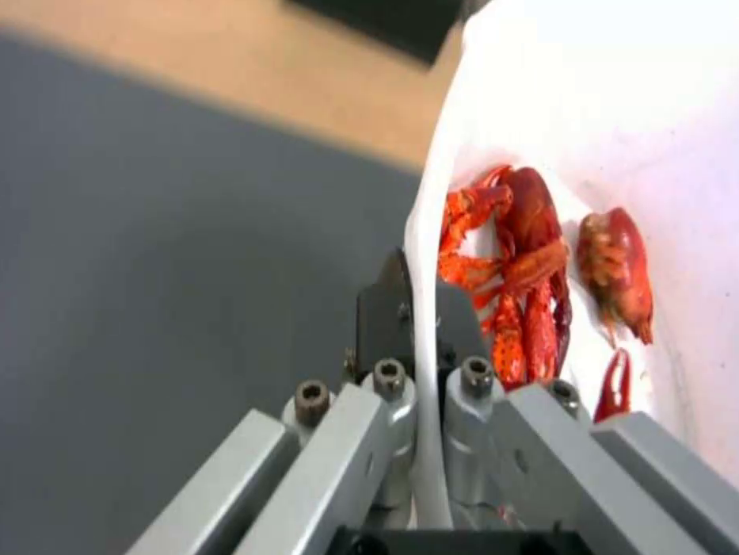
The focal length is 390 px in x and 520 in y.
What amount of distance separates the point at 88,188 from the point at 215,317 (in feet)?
0.394

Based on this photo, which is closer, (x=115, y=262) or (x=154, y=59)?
(x=115, y=262)

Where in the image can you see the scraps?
(520, 278)

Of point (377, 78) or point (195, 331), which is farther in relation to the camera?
point (377, 78)

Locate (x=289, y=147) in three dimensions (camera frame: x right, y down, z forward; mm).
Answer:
(-78, -95, 377)

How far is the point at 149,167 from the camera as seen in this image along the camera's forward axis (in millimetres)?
312

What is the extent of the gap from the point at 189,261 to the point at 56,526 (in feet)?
0.475

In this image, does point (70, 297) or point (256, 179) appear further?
point (256, 179)

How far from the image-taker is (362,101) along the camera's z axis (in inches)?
17.59

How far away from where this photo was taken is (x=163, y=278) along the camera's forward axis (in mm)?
284

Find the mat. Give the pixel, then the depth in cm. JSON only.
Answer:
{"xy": [166, 262], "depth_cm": 28.8}

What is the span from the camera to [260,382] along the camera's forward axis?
0.923 ft

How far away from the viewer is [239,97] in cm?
37.9

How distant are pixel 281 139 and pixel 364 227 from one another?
104 millimetres

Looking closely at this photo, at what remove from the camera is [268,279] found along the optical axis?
12.39 inches

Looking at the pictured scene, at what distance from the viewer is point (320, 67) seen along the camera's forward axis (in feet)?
1.450

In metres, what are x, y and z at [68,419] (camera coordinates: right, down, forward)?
(-0.182, 0.064, 0.231)

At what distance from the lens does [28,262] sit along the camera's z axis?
0.834 ft

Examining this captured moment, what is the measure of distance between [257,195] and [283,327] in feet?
0.318
